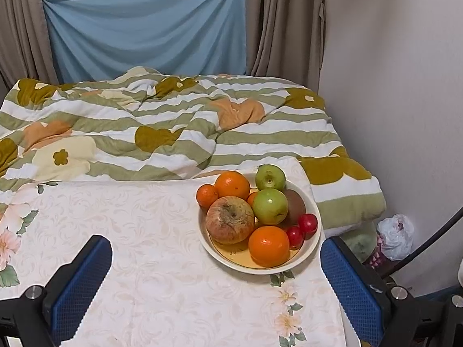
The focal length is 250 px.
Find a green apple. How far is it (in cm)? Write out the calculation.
Location: (271, 203)
Endpoints: (270, 188), (270, 224)
Size in pixels = 224 - 188 = 36 px
True size ≈ 5.4 cm
Depth = focal length × true size / size in pixels = 250 × 5.4 / 36 = 37.5 cm
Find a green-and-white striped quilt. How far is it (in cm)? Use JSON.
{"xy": [29, 148], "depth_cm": 85.6}
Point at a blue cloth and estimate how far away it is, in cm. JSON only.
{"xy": [185, 27], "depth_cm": 136.6}
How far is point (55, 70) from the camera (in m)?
1.334
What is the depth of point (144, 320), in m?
0.288
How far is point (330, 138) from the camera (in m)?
0.864
